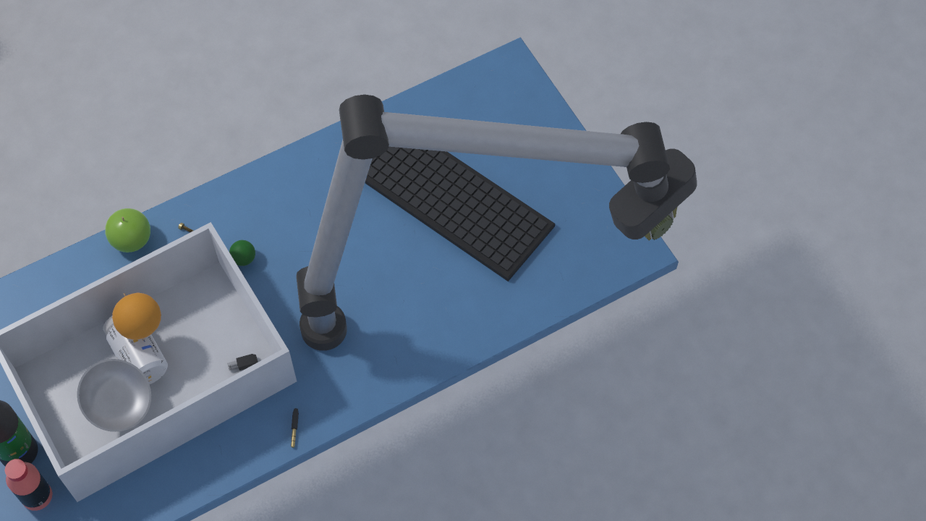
### The spot at pixel [620, 483] is how far from the camera? [feet] Reply in plain English.
Close to 10.1 ft.

### what is distance of the gear seen at [662, 227] to the camera
[feet] Reply in plain English.
7.3 ft or so.

### camera-to-spot at pixel [195, 169] minus camera-to-bowl seen at [113, 395]? [feet] Reply in plain English.
Close to 3.8 ft.

